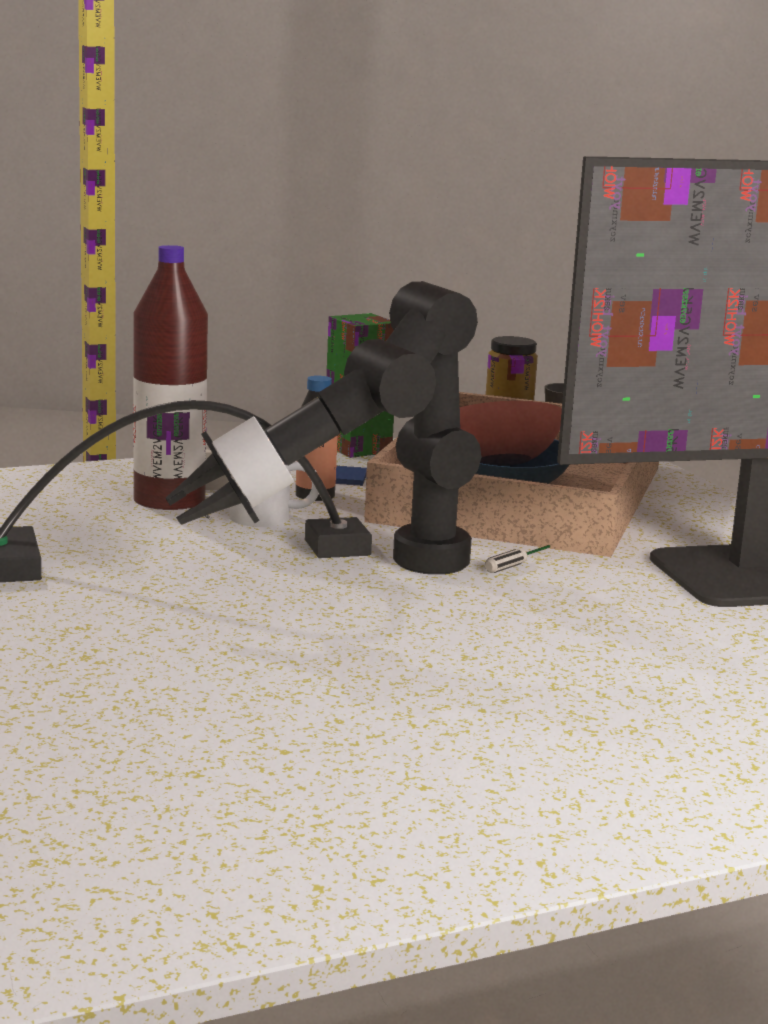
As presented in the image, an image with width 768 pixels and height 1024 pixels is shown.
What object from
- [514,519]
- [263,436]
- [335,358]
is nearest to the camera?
[263,436]

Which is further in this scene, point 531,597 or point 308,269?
point 308,269

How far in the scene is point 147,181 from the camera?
4.820m

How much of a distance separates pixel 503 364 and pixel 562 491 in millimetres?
441

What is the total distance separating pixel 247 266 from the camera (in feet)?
15.996

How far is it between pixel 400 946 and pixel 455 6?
3.928 metres

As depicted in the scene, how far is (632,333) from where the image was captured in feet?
5.501

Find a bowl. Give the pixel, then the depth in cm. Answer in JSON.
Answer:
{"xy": [511, 429], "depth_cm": 200.8}

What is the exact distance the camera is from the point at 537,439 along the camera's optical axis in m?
2.032

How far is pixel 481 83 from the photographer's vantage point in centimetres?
466.0

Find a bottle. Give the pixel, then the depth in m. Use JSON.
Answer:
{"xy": [169, 379], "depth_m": 1.894}

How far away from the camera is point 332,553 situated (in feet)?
5.925

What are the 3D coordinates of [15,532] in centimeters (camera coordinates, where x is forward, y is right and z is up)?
(175.7, -40.3, -2.2)

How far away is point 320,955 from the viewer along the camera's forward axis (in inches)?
41.93

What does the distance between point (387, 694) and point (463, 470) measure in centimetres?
36.5

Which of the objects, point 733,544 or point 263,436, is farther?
point 733,544

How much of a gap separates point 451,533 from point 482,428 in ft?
0.873

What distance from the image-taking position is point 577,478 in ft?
7.038

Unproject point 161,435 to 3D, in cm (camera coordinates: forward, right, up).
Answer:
(191.5, -26.5, 9.1)
